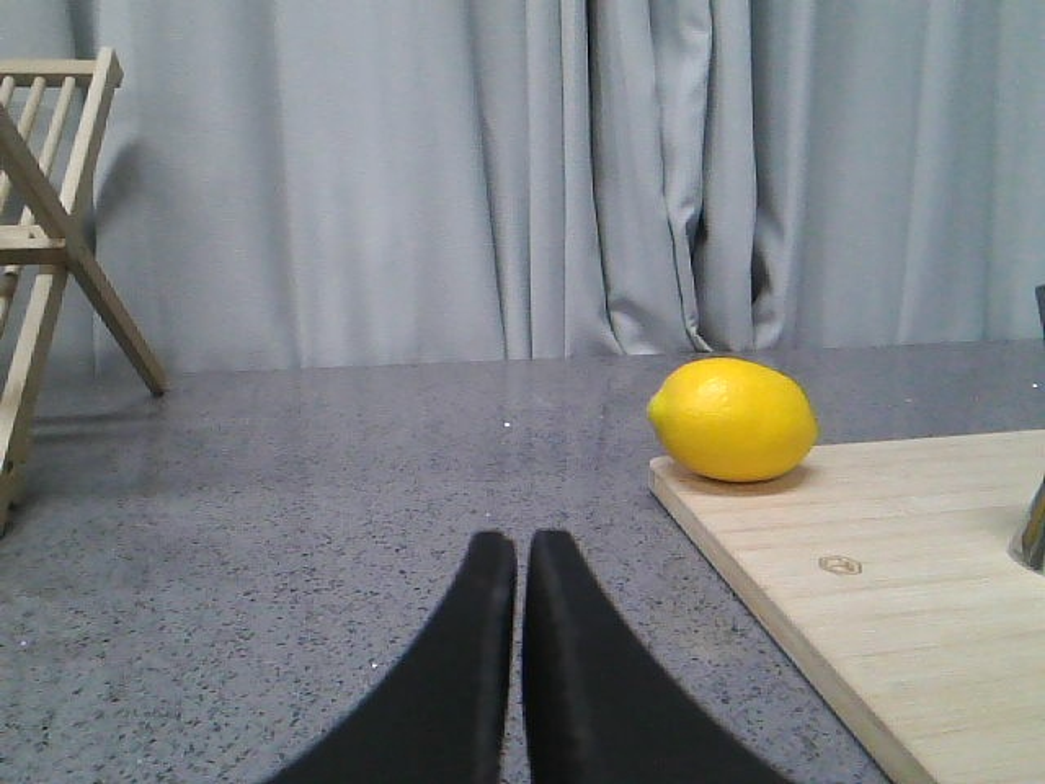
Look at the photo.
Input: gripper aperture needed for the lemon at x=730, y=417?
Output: about 8.3 cm
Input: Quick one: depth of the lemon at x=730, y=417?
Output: about 39.7 cm
